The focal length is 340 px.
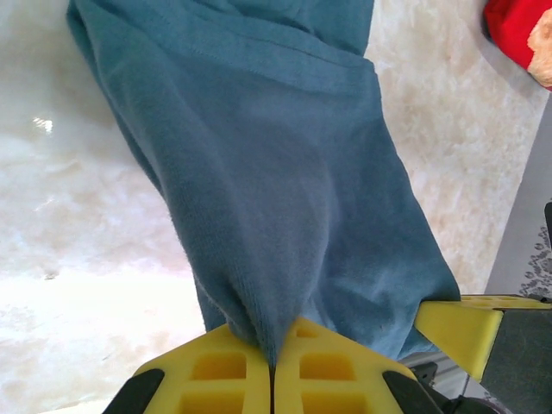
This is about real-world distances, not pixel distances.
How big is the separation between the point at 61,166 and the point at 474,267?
639 mm

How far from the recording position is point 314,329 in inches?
3.21

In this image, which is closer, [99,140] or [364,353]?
[364,353]

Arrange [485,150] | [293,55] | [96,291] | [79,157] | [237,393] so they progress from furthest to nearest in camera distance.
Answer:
[485,150] → [293,55] → [96,291] → [79,157] → [237,393]

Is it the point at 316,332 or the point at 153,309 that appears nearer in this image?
the point at 316,332

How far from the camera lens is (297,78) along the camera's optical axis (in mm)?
228

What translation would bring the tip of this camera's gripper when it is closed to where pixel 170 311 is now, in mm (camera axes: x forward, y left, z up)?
(148, 72, -39)

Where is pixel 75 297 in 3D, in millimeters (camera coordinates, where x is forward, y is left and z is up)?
(200, 116, -52)

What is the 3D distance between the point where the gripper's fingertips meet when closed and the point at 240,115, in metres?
0.132

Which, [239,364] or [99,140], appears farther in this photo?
[99,140]

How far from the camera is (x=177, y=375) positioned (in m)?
0.062

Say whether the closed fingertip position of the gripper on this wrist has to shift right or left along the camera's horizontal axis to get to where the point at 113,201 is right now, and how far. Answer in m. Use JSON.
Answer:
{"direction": "left", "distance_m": 0.094}

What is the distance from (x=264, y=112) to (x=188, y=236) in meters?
0.140

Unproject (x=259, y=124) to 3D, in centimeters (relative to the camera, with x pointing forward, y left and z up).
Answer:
(19.6, 0.6, 4.9)

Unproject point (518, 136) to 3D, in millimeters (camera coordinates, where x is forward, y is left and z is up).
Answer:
(576, -427, 126)

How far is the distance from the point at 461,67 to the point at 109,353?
47.1 centimetres

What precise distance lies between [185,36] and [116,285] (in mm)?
155

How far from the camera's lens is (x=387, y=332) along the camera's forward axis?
0.564ft

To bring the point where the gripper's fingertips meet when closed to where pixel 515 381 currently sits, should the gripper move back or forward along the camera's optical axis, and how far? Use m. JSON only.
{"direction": "forward", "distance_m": 0.059}

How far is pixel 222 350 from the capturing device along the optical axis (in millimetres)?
72

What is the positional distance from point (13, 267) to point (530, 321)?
0.258 meters

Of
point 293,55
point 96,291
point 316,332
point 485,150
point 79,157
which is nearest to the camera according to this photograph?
point 316,332

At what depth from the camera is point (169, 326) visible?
244 mm

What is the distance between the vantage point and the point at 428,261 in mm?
191

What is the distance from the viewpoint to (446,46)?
37.8 centimetres

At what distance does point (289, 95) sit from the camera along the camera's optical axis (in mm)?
220

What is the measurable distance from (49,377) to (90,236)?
0.293ft
